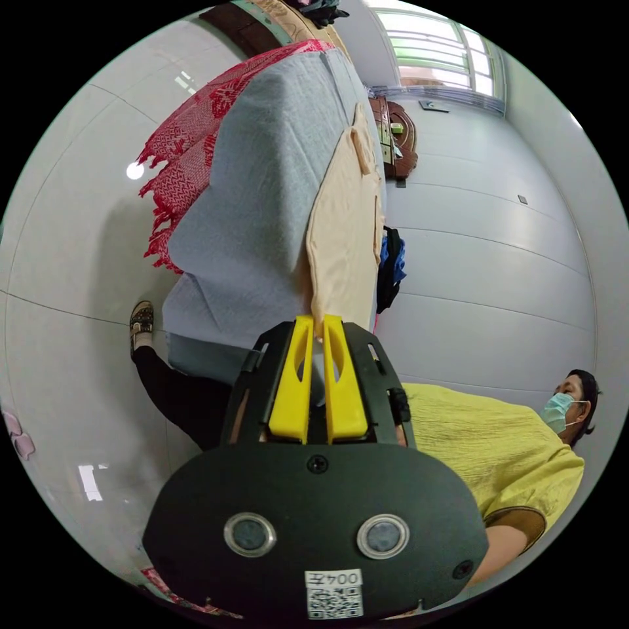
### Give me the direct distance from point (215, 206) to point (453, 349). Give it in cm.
171.7 centimeters

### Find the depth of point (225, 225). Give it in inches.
8.6 inches

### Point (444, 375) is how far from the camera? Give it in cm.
127.8 centimeters

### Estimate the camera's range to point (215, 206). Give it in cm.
20.9 centimeters

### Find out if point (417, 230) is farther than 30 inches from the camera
yes

